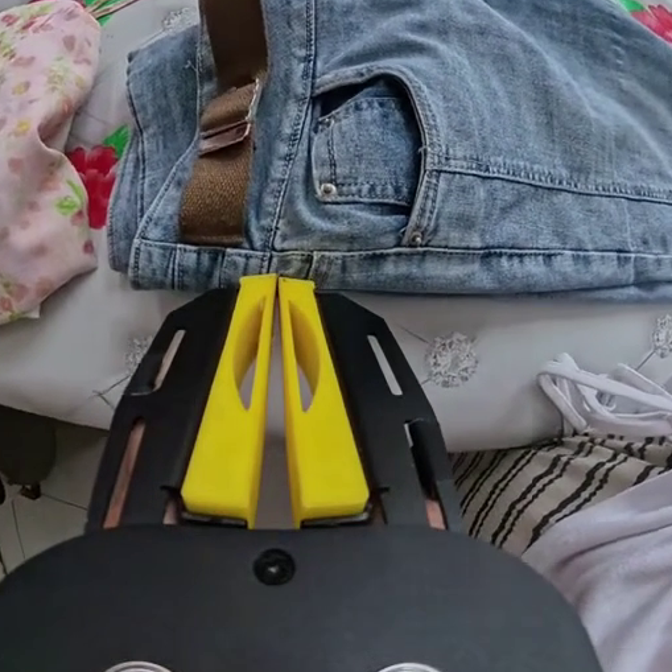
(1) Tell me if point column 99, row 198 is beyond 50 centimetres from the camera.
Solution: No
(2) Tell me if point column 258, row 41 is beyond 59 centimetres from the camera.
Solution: No
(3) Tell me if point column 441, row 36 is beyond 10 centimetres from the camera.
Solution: Yes
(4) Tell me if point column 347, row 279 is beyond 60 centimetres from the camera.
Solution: No
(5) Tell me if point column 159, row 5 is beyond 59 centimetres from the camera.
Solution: No
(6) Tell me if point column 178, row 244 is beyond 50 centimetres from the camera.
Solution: No
